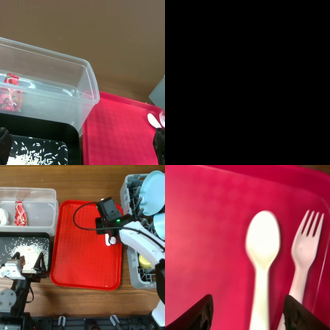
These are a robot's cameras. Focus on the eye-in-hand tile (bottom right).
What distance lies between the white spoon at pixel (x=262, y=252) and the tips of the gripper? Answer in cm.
6.2 cm
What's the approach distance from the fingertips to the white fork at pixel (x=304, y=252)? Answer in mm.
61 mm
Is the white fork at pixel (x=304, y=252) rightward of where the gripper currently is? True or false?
true
